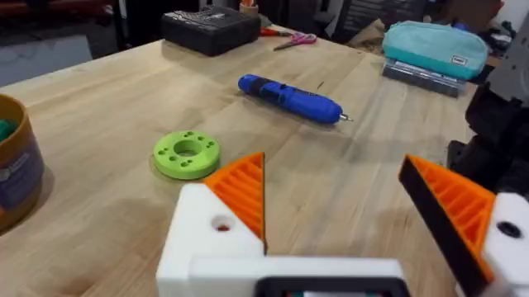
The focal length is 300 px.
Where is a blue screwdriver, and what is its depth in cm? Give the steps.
Location: (311, 106)
Edges: (238, 81), (352, 119)
Size in the image = √((352 - 238)² + (119 - 81)²) = 120 px
Real size ≈ 22.9 cm
Distance = focal length × real size / size in the image = 300 × 22.9 / 120 = 57.2 cm
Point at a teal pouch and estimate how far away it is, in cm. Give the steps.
Location: (434, 46)
Edges: (429, 69), (442, 25)
Size in the image = √((442 - 429)² + (69 - 25)²) = 46 px
Real size ≈ 10.9 cm
Distance = focal length × real size / size in the image = 300 × 10.9 / 46 = 71.1 cm
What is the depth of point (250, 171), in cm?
17.2
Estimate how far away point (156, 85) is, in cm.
57.7
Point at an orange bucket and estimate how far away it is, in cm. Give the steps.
Location: (21, 157)
Edges: (21, 104), (21, 218)
Size in the image = 218 - 104 = 114 px
Real size ≈ 11.6 cm
Distance = focal length × real size / size in the image = 300 × 11.6 / 114 = 30.5 cm
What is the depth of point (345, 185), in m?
0.423
